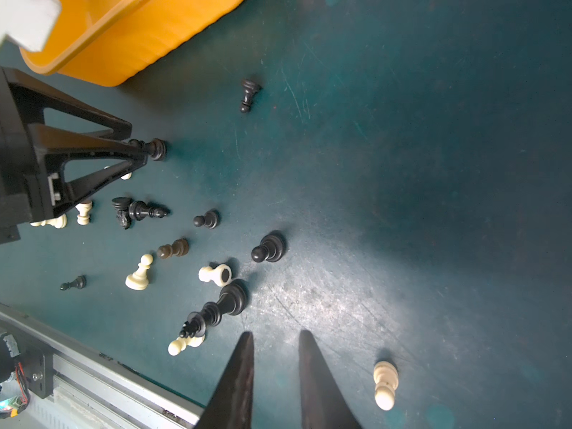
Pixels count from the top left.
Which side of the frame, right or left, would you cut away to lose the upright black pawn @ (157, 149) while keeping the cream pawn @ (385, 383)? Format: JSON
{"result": "left"}
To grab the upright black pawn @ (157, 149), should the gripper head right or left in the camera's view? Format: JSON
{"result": "left"}
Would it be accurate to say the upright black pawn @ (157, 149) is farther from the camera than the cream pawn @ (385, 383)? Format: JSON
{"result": "yes"}
